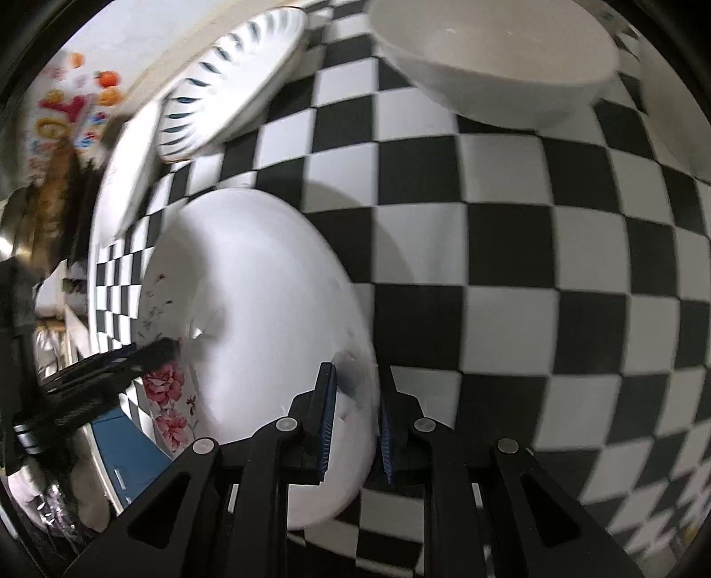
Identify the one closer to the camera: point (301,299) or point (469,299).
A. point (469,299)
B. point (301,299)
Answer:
A
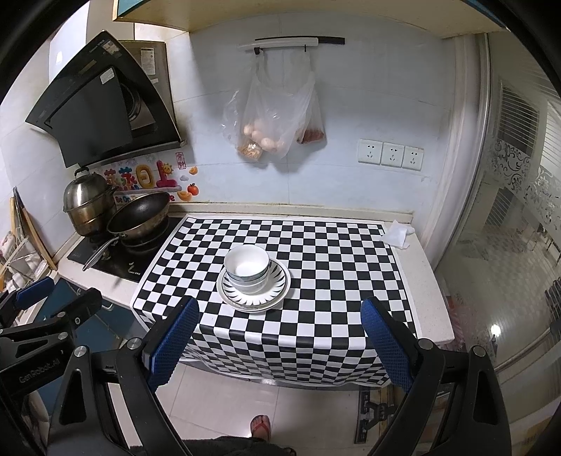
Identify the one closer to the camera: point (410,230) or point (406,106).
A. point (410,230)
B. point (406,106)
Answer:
B
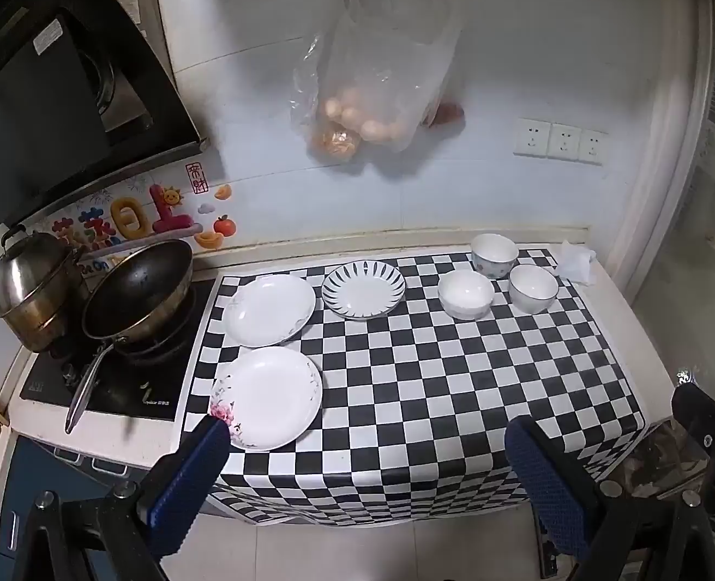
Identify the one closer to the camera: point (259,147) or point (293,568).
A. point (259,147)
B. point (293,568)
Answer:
A
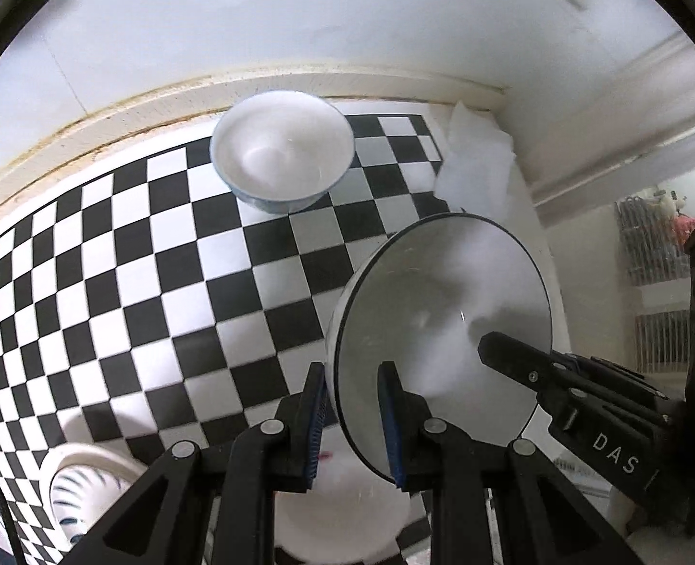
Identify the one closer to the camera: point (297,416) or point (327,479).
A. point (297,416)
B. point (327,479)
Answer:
A
